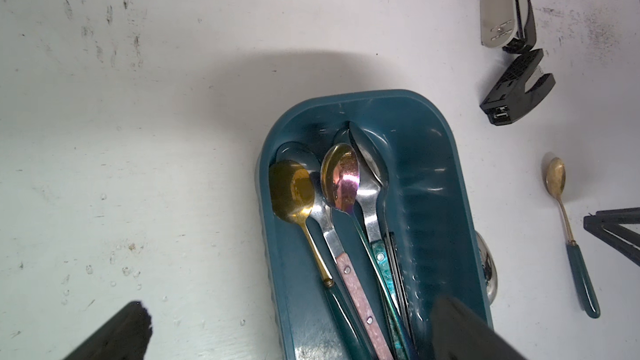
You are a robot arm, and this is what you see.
- fingertips—the gold spoon at (554, 180) distance?
A. 26.6 cm
B. 42.9 cm
- B
